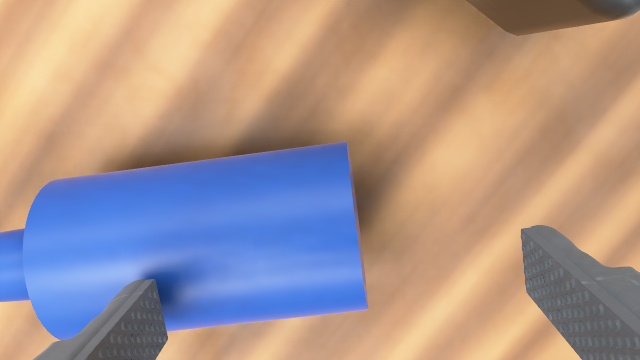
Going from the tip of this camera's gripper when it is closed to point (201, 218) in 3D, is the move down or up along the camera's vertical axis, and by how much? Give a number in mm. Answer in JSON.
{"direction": "up", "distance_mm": 23}

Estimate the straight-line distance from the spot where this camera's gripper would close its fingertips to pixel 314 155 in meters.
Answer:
0.051

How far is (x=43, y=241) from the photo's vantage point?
216mm

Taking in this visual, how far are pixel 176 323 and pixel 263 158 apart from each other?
0.240 ft

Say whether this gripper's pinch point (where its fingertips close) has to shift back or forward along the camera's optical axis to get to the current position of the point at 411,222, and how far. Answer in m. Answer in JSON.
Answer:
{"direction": "forward", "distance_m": 0.071}

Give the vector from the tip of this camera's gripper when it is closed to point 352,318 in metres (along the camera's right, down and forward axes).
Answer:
(0.009, 0.031, 0.081)

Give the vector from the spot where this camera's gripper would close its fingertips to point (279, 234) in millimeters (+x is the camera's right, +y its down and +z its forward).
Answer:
(-21, -18, 3)

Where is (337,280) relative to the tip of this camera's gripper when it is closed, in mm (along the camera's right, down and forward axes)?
(0, -1, 6)

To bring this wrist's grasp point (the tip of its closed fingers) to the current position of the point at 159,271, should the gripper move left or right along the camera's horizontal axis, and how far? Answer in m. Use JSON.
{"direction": "left", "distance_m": 0.066}

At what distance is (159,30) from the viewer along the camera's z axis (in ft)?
0.859

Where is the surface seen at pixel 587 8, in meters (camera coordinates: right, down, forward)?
(0.069, -0.044, 0.149)

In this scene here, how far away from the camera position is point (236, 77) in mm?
265

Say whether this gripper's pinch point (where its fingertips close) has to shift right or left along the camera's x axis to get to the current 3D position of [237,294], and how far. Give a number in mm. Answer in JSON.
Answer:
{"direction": "left", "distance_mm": 37}

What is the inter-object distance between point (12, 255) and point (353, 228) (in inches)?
5.59

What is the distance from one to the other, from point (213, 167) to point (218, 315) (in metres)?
0.057

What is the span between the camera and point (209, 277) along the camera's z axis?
21.1 centimetres

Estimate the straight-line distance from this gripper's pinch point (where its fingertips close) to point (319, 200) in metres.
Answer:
0.031

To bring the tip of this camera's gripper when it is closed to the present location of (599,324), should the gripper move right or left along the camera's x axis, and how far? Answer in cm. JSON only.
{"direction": "right", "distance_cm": 6.0}

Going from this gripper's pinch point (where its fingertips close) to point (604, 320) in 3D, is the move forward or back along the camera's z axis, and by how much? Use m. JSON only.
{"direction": "back", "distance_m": 0.068}

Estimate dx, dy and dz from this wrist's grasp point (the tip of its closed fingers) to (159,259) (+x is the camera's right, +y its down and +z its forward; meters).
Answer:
(-0.066, -0.008, 0.006)
